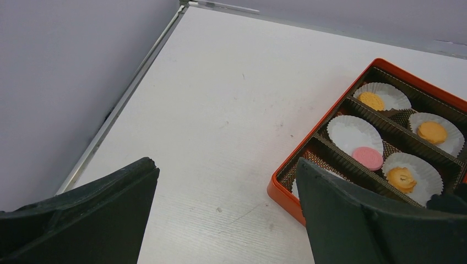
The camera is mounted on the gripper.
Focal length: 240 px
<question>Work out how far the paper cup @ (352, 132) is from the camera's viewpoint.
A) 40.7 centimeters
B) 58.8 centimeters</question>
<answer>A</answer>
<question>teleop check: sideways distance from claw to the pink cookie @ (367, 158)?
A) 21.7 centimeters right
B) 21.7 centimeters left</question>
<answer>A</answer>
<question>how far do I still have to push forward to be even with the pink cookie @ (367, 158)
A) 13.0 centimeters
B) 6.2 centimeters
C) 4.3 centimeters
D) 9.0 centimeters</question>
<answer>A</answer>
